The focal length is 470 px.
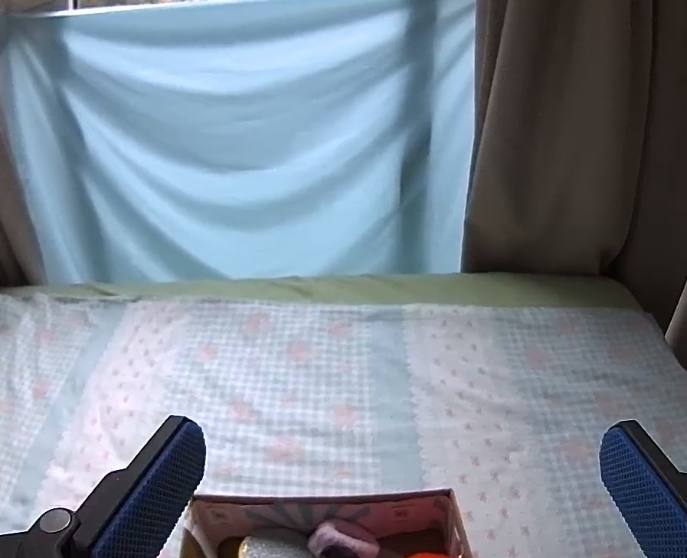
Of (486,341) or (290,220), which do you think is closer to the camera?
(486,341)

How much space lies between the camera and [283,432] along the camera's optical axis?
76.0 centimetres

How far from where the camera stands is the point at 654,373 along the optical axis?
2.587 ft

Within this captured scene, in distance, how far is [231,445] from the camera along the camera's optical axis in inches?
29.13

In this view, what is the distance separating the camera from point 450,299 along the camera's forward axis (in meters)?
1.013

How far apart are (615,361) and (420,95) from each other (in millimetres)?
729

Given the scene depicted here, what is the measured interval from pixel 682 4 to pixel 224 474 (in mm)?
1178

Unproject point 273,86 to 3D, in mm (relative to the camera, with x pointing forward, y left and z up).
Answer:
(1036, 173, 447)

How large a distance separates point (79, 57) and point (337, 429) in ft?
3.613

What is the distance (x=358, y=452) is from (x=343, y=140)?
2.326 ft

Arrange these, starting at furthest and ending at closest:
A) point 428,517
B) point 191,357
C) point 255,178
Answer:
1. point 255,178
2. point 191,357
3. point 428,517

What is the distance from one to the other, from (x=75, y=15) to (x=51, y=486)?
1.088 meters

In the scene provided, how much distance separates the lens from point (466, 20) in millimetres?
930

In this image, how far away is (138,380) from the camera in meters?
0.874

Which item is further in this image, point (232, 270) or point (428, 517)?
point (232, 270)

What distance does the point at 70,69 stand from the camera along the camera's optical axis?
1.010m

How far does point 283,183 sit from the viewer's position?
1.144m

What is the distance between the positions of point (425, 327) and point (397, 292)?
0.127m

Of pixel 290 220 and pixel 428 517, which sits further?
pixel 290 220

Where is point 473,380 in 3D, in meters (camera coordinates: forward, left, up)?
(0.831, -0.237, -0.187)

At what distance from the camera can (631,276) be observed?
3.292ft

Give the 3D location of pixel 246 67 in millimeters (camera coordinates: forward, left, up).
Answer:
(1018, 237, 492)

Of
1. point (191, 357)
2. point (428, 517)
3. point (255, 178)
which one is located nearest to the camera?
point (428, 517)
